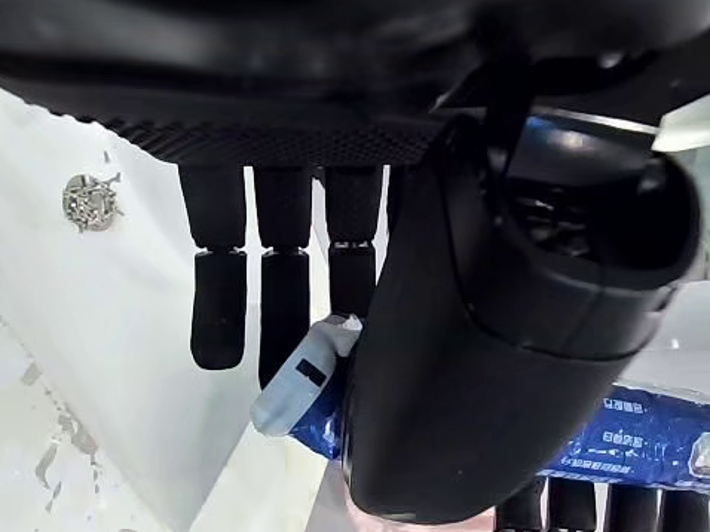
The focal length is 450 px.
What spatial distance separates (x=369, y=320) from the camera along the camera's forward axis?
68 mm

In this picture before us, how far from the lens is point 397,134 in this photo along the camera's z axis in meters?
0.073

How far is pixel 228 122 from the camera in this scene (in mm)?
62

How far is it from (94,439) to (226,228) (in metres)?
0.239

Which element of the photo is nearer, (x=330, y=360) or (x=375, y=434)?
(x=375, y=434)

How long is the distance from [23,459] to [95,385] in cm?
6.5

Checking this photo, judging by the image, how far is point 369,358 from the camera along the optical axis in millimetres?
67

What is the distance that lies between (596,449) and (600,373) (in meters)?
0.099

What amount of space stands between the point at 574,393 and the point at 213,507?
0.406m

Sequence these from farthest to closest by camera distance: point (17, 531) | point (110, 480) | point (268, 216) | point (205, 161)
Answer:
1. point (110, 480)
2. point (17, 531)
3. point (268, 216)
4. point (205, 161)

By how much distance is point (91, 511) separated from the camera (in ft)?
0.899

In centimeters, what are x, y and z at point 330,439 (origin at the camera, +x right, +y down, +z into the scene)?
(-0.6, 4.3, 11.0)

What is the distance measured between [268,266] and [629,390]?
0.117 metres

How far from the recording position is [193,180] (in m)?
0.122

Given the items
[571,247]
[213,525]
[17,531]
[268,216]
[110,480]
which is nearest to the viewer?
[571,247]

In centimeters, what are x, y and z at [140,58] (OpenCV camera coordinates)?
(-2.2, -2.2, 4.9)

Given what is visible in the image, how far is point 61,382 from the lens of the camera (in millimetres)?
280

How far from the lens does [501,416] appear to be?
0.176 ft

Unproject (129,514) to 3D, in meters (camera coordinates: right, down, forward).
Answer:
(-0.153, 0.170, 0.298)

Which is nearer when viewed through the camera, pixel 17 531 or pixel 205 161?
pixel 205 161

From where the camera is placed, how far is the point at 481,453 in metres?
0.060

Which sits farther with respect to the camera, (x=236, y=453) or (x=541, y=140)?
(x=236, y=453)
